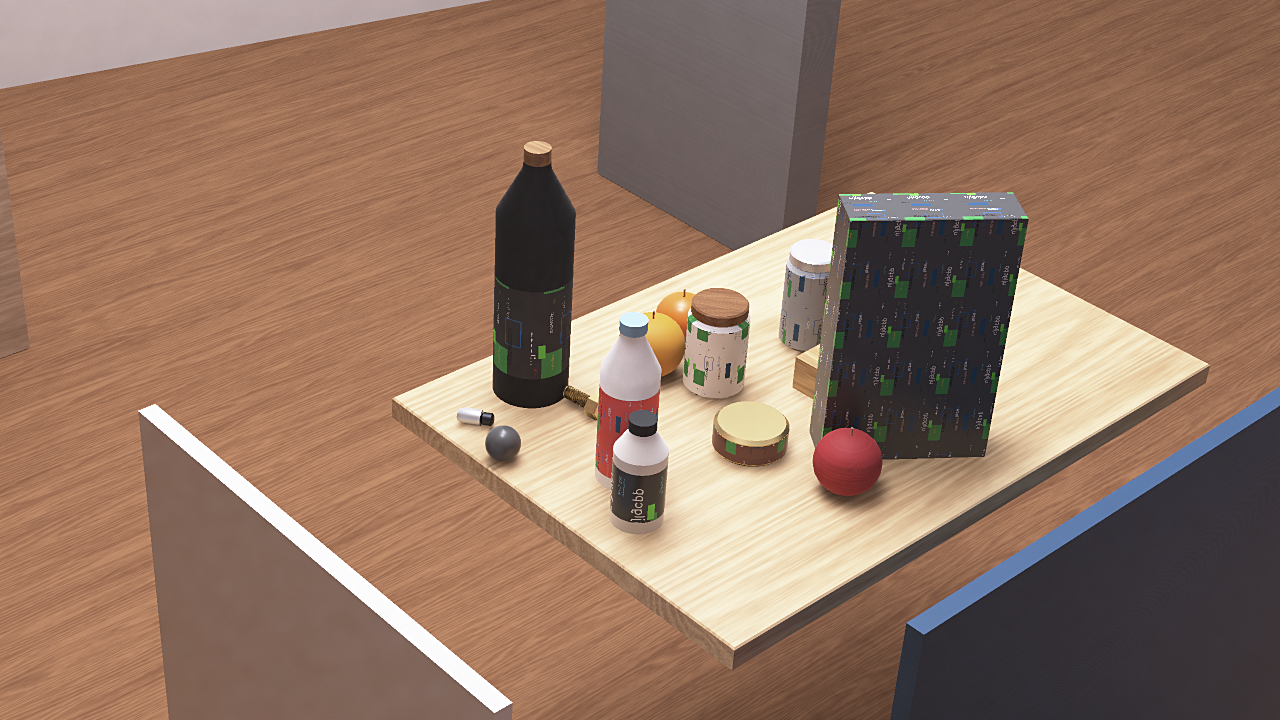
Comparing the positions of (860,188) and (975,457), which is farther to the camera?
(860,188)

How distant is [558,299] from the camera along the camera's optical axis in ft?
7.251

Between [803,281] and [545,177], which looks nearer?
[545,177]

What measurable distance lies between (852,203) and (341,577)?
0.664 m

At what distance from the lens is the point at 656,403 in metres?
2.111

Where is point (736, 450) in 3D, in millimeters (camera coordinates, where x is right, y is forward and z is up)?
(106, 2194, -100)

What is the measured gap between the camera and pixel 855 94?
4.591m

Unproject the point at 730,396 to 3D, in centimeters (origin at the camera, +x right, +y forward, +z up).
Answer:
(10.5, 231.4, -4.2)

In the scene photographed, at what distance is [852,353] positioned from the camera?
2.145m

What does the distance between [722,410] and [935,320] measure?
264 millimetres

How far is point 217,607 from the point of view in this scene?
6.767 ft

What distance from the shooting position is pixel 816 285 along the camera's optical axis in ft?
7.714

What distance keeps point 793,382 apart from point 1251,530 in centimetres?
53.9

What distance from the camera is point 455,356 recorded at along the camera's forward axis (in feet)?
11.733

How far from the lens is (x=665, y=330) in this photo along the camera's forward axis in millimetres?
2306

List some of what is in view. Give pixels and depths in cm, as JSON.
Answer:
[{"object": "bolt", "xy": [583, 401], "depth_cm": 226.7}]

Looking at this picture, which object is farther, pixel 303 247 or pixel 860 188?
pixel 860 188

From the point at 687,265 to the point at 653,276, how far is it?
83mm
